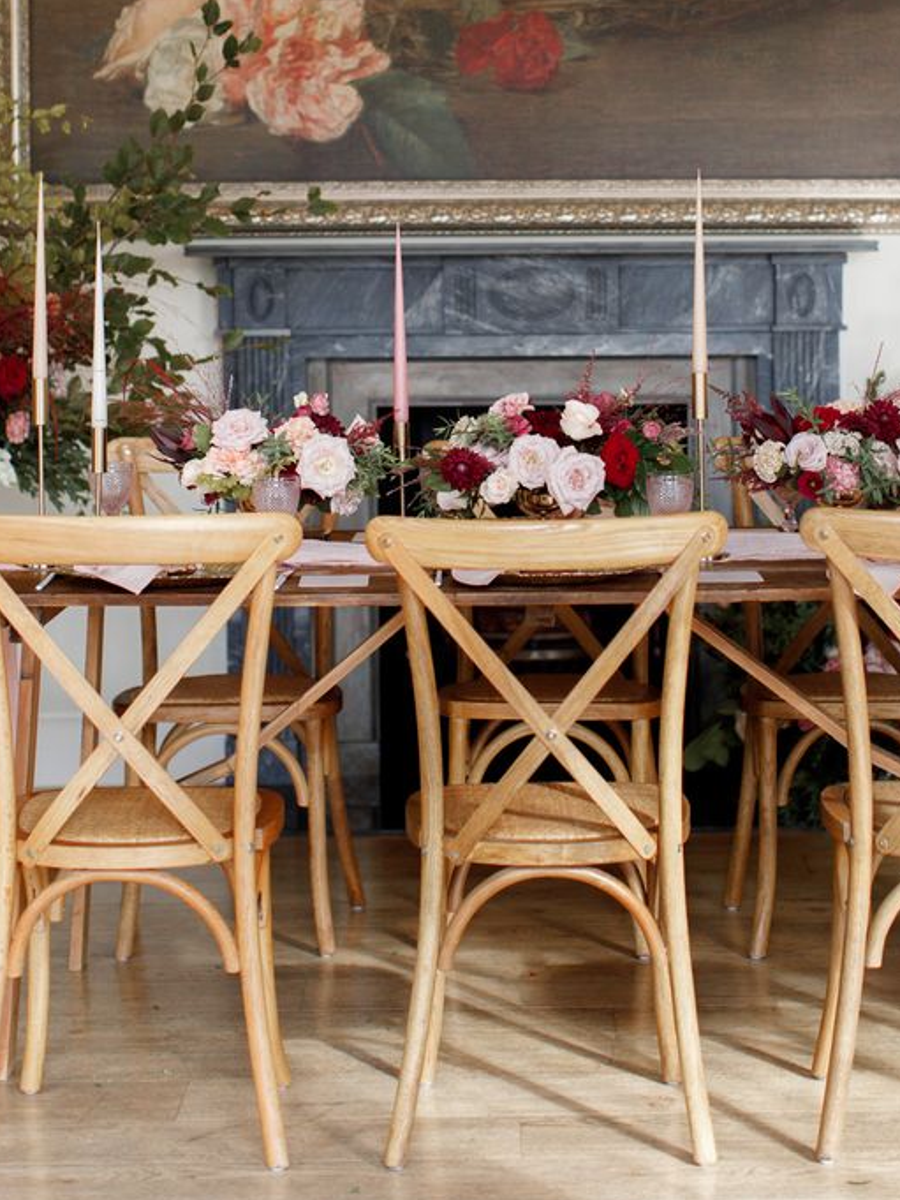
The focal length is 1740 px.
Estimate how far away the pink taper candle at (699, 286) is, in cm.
279.3
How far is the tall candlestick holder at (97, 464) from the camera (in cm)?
287.3
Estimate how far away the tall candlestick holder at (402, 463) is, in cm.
299.8
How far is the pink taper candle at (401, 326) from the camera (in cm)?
299.2
